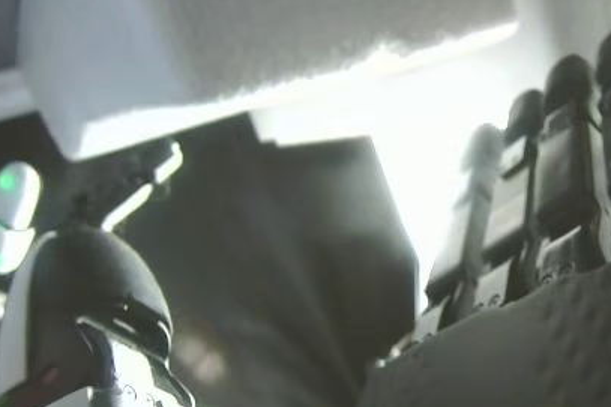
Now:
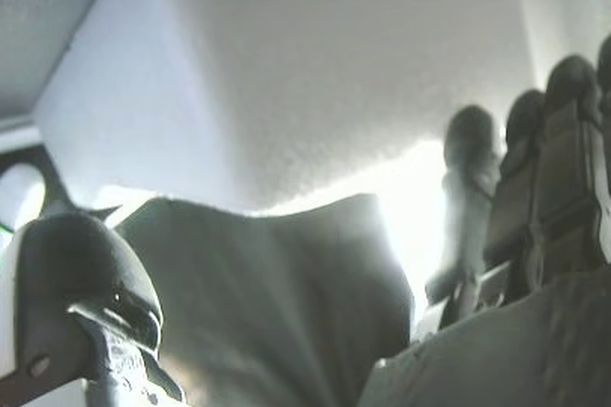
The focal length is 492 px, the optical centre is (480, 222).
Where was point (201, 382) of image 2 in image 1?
[216, 347]
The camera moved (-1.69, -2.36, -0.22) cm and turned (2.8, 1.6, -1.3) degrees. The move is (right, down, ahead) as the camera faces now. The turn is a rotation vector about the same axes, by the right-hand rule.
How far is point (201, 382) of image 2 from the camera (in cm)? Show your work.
In image 1: (216, 347)
Lens distortion: small
Without the rotation = (216, 347) rotated by (-2.8, -1.6, 1.3) degrees = (191, 369)
Disparity in y = 369 − 382 = -13 px
Pixels from centre = 369 − 222 = 147 px
Depth = (focal length × move down − pixels from centre × move ahead) / disparity = (492 × (-2.36) − 147 × (-0.22)) / (-13) = (-1161.12 − (-32.34)) / (-13) = -1128.78 / (-13) = 86.8 cm
